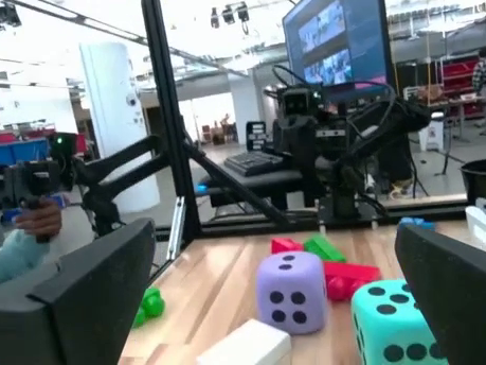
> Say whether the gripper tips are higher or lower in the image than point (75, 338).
higher
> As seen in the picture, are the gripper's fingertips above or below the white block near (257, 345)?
above
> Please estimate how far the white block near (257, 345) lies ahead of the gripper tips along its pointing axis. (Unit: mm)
200 millimetres
